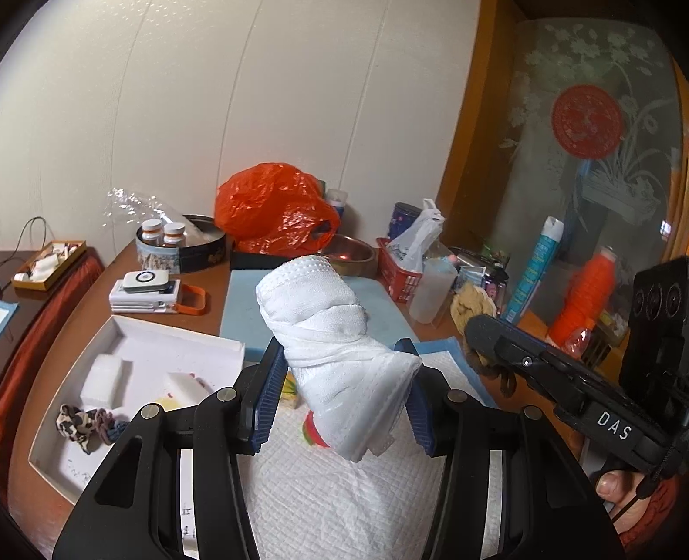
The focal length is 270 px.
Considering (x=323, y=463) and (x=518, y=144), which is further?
(x=518, y=144)

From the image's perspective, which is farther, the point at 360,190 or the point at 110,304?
the point at 360,190

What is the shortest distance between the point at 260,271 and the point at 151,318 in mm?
277

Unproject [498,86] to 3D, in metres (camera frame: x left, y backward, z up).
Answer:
(-0.562, -0.662, 0.702)

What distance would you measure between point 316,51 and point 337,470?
97.3cm

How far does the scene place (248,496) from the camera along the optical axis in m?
0.208

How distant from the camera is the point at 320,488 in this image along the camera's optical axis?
241mm

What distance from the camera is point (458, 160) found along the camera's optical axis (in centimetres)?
83.7

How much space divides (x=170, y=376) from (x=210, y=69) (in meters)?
0.790

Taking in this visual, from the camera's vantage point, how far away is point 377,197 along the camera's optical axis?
89.5 centimetres

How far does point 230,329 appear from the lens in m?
0.442

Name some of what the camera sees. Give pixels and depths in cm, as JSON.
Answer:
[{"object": "rolled white cloth", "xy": [330, 340], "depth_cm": 10.3}, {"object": "white tray", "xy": [126, 336], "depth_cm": 33.7}]

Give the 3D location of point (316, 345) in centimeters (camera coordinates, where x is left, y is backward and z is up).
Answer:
(1.1, -10.2, -2.5)

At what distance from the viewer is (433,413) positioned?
0.071 m

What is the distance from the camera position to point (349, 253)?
0.769 meters

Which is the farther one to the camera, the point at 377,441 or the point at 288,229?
the point at 288,229

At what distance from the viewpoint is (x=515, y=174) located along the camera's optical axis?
82.1 cm

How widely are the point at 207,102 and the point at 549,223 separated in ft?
3.343
